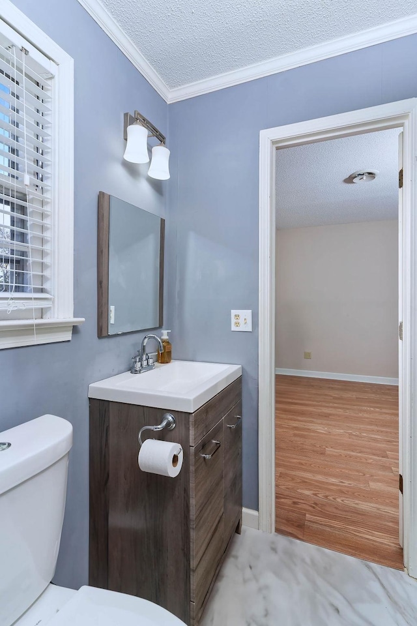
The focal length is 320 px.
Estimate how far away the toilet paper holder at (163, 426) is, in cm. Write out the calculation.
Opposite edges: (137, 438), (175, 418)
Actual span: about 14.5 cm
Span in the image = sqrt((175 - 137)^2 + (438 - 418)^2) = 43 px
Distance from the camera = focal length * actual span / span in the image = 320 * 14.5 / 43 = 107.9 cm
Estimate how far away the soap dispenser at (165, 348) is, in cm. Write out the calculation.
Opposite edges: (164, 330), (164, 363)
Actual span: about 18.3 cm
Span in the image = 363 - 330 = 33 px
Distance from the camera = focal length * actual span / span in the image = 320 * 18.3 / 33 = 177.5 cm
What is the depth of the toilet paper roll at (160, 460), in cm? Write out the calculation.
Opposite edges: (138, 453), (182, 462)
Actual span: about 13.9 cm
Span in the image = sqrt((182 - 138)^2 + (462 - 453)^2) = 45 px
Distance from the camera = focal length * actual span / span in the image = 320 * 13.9 / 45 = 98.8 cm
